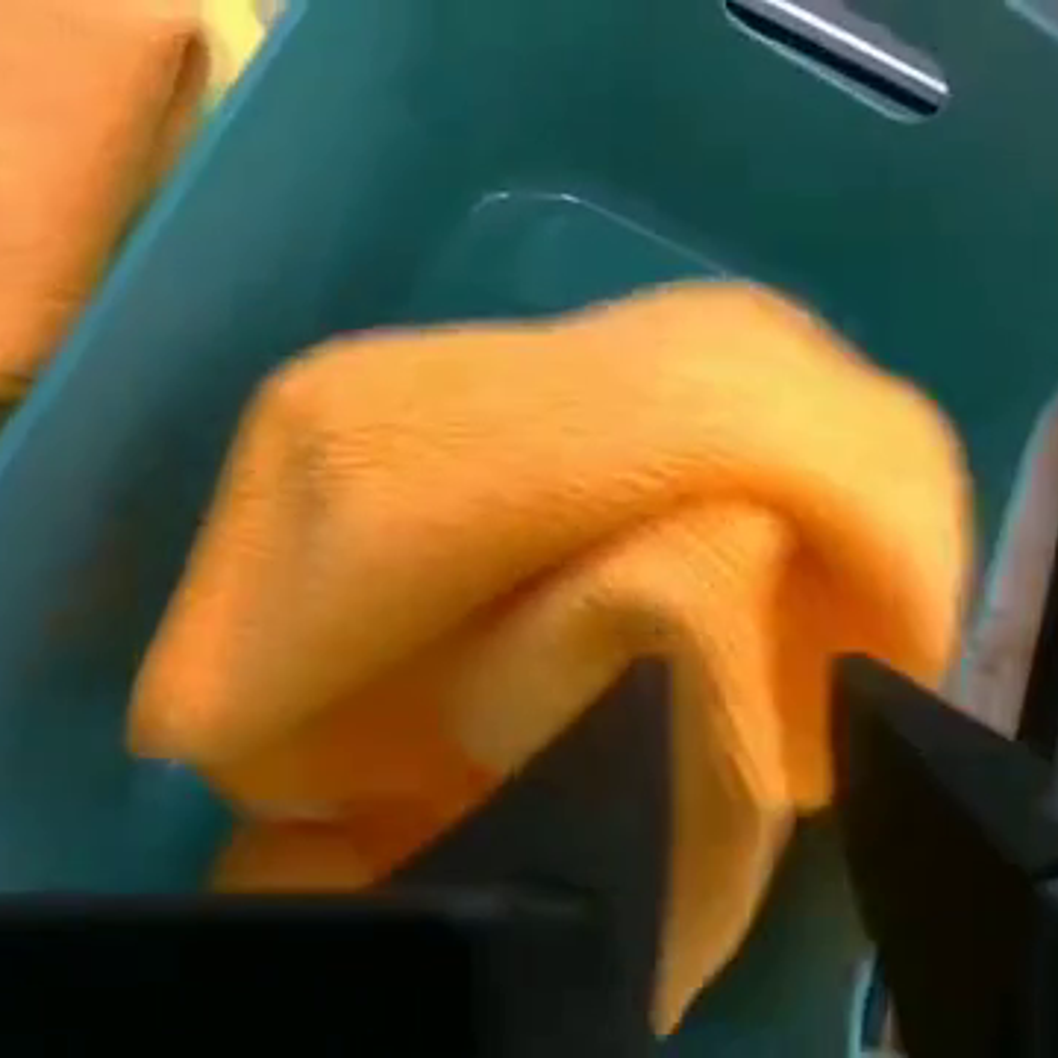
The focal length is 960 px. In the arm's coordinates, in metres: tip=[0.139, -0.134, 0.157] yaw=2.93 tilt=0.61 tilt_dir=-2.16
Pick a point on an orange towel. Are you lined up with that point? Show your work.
Orange towel: at (750, 601)
Going straight down, the gripper lands at: (742, 696)
Error right in the picture ~ 0.003 m
Error up in the picture ~ 0.012 m
Picture right, in the arm's axes = (cos(yaw), sin(yaw)) = (cos(2.93), sin(2.93)) = (-0.978, 0.210)
Picture up, in the arm's axes = (-sin(yaw), cos(yaw)) = (-0.210, -0.978)
Move = error right * picture right + error up * picture up = 0.003 * (-0.978, 0.210) + 0.012 * (-0.210, -0.978) = (-0.005, -0.011) m
Target = tip + move = (0.139, -0.134) + (-0.005, -0.011) = (0.134, -0.145) m
Distance to move = sqrt((-0.005)**2 + (-0.011)**2) = 0.012 m
Lined up (within 0.02 m)? 0.012 < 0.02, so yes
